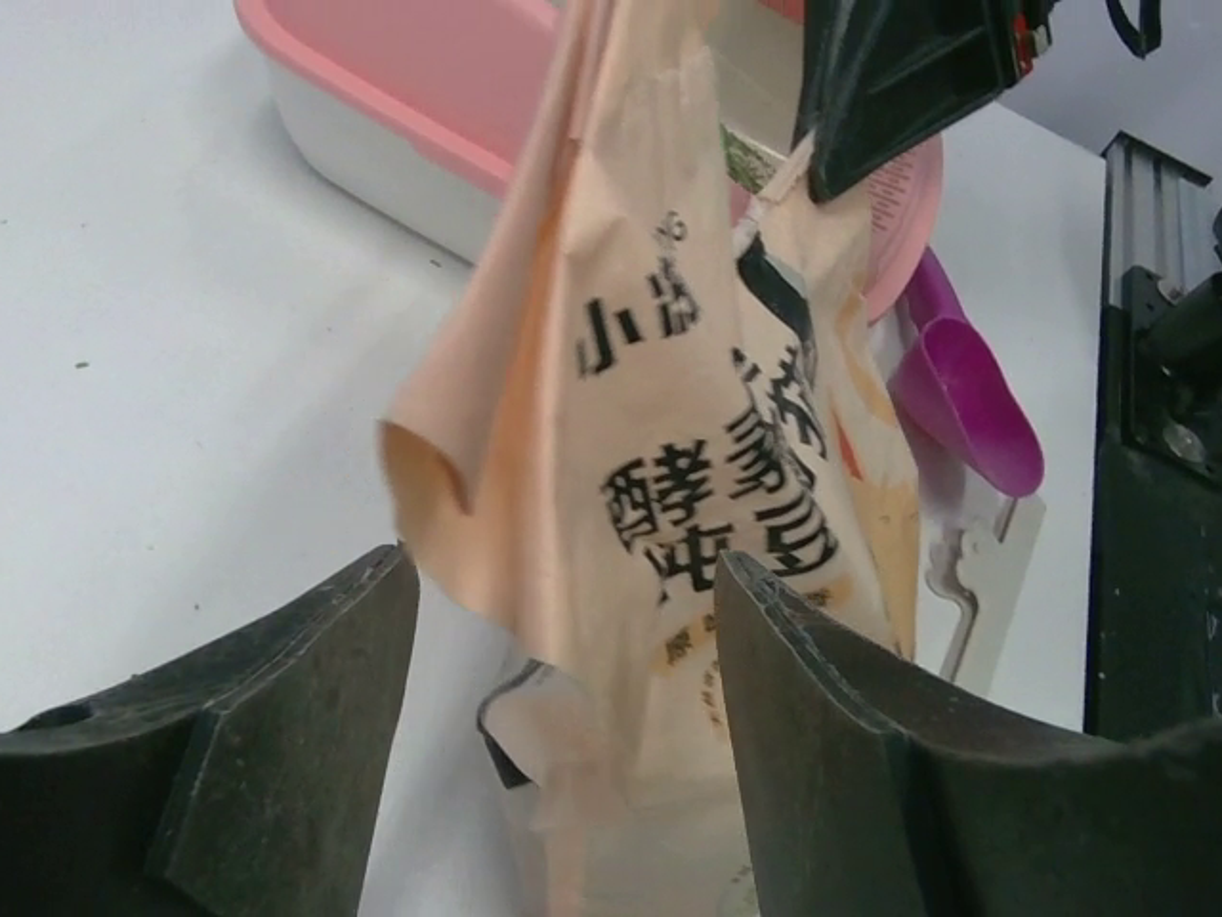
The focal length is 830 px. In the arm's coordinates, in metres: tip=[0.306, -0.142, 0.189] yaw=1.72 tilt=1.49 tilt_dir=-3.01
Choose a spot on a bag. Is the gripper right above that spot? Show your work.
Bag: at (640, 425)
Spot straight below the gripper: (449, 796)
Error right in the picture ≈ 0.011 m
Error up in the picture ≈ 0.024 m
Picture right, in the arm's axes = (cos(yaw), sin(yaw)) = (cos(1.72), sin(1.72)) = (-0.149, 0.989)
Picture up, in the arm's axes = (-sin(yaw), cos(yaw)) = (-0.989, -0.149)
Move = error right × picture right + error up × picture up = 0.011 × (-0.149, 0.989) + 0.024 × (-0.989, -0.149) = (-0.025, 0.007) m
Goal = tip + move = (0.306, -0.142) + (-0.025, 0.007) = (0.281, -0.135) m
Distance to move = √((-0.025)² + 0.007²) = 0.026 m
Lined up (within 0.02 m)? 0.026 ≥ 0.02, so no
